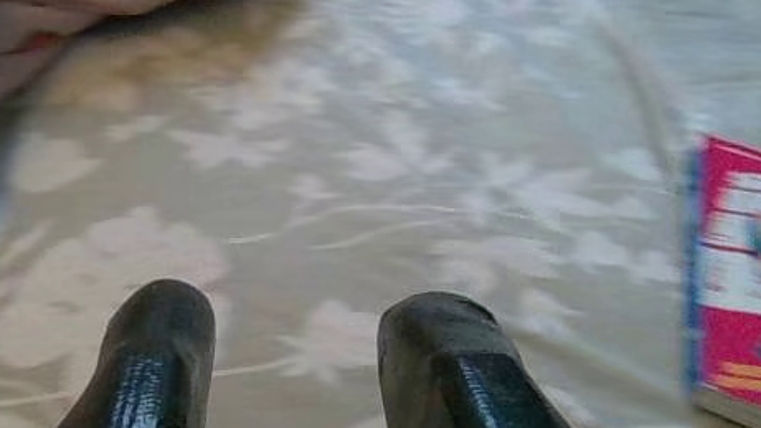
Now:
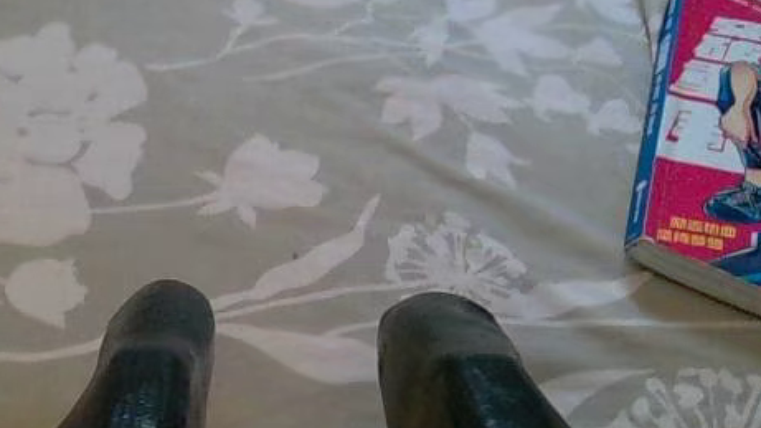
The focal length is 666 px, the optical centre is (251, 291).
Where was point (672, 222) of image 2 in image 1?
[729, 368]
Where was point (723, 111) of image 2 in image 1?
[757, 259]
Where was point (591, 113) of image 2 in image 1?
[633, 264]
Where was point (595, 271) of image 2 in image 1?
[659, 417]
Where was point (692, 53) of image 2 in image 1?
[719, 207]
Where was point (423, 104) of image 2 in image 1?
[477, 264]
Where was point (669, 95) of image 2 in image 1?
[703, 246]
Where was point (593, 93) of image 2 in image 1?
[632, 246]
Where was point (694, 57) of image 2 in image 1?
[721, 210]
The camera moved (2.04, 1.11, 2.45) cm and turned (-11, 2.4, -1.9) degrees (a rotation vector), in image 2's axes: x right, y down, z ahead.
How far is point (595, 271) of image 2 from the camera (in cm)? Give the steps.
Match in image 1: (659, 417)
Lens distortion: small
Corrected for the turn = (659, 417) rotated by (11, -2.4, 1.9) degrees = (612, 299)
Shift in y = 299 − 271 = 28 px
Pixels from centre = 299 − 291 = 8 px
Depth = (focal length × move down − pixels from centre × move ahead) / shift = (666 × 1.11 − 8 × 2.45) / 28 = (739.26 − 19.6) / 28 = 719.66 / 28 = 25.7 cm
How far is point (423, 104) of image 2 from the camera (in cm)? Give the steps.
Match in image 1: (477, 264)
Lens distortion: small
Corrected for the turn = (477, 264) rotated by (11, -2.4, 1.9) degrees = (454, 142)
Shift in y = 142 − 104 = 38 px
Pixels from centre = 142 − 291 = -149 px
Depth = (focal length × move down − pixels from centre × move ahead) / shift = (666 × 1.11 − (-149) × 2.45) / 38 = (739.26 − (-365.05)) / 38 = 1104.31 / 38 = 29.1 cm
